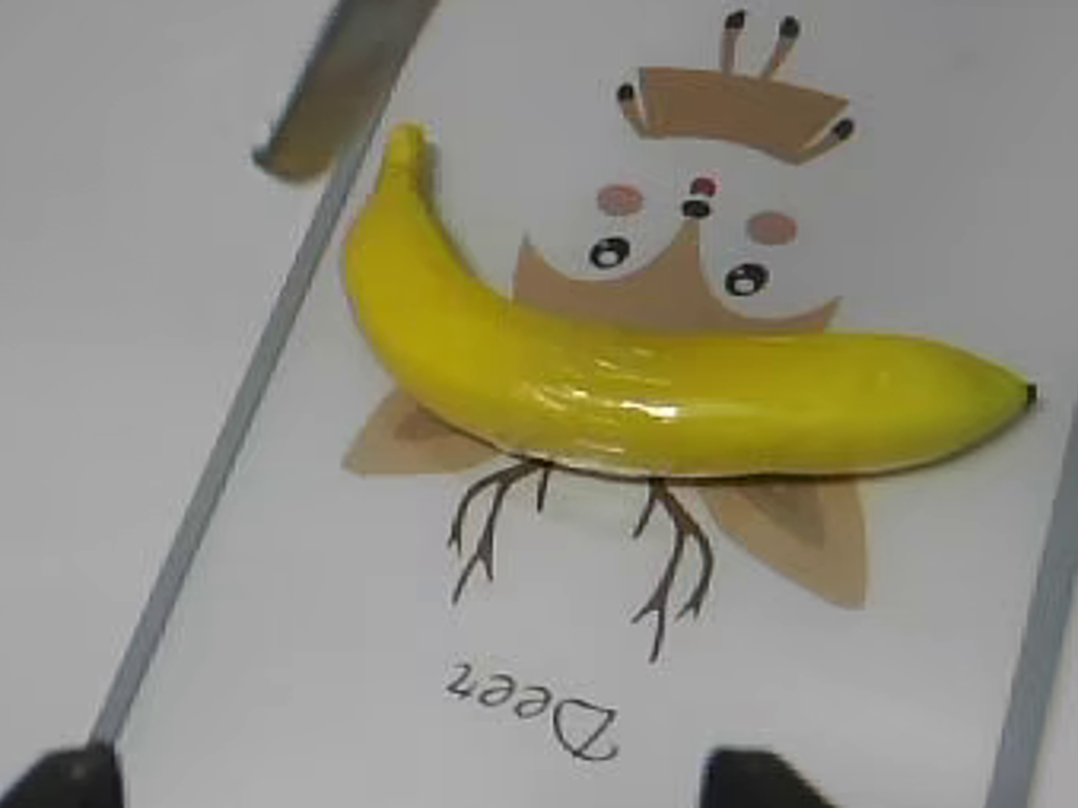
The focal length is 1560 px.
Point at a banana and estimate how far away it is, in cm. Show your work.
Location: (561, 389)
Opposite edges: (349, 243), (899, 468)
Apparent size = sqrt((899 - 349)**2 + (468 - 243)**2) = 594 px
Physical size ~ 15.5 cm
Distance from the camera = focal length * physical size / apparent size = 1560 * 15.5 / 594 = 40.7 cm
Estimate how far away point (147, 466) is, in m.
0.457
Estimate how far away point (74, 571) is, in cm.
44.9
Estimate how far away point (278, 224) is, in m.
0.478
